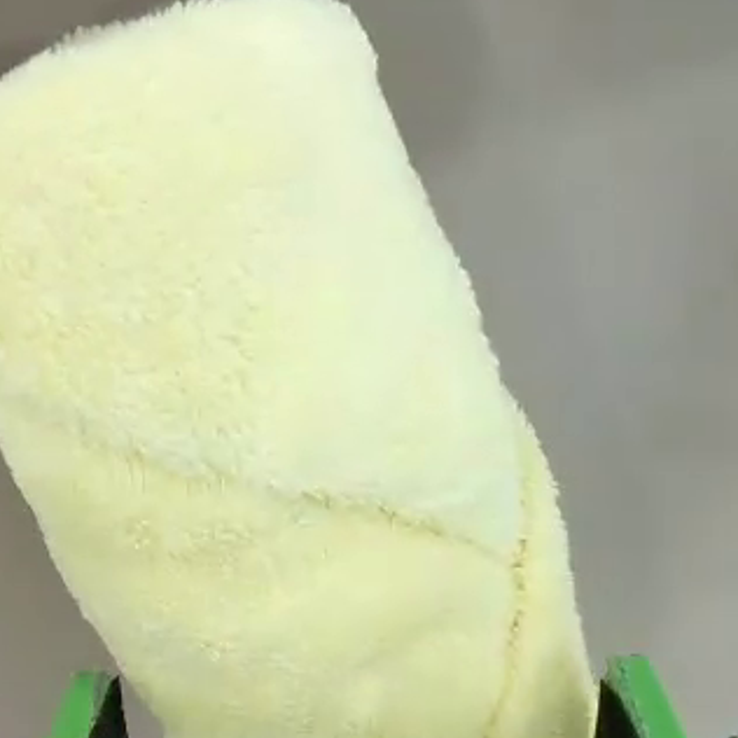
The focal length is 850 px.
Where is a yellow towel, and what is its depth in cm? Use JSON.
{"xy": [283, 510], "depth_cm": 11.6}
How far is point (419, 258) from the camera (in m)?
0.119
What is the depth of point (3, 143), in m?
0.096
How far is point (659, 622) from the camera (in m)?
0.244
